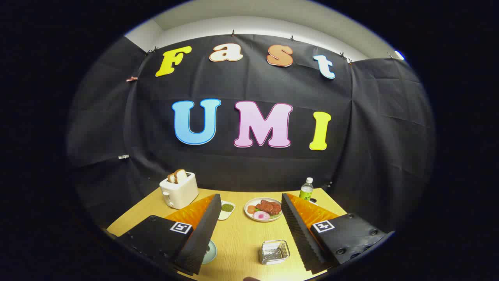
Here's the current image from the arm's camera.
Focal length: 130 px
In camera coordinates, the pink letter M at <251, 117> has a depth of 76.3 cm.
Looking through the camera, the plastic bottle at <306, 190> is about 53.2 cm away.
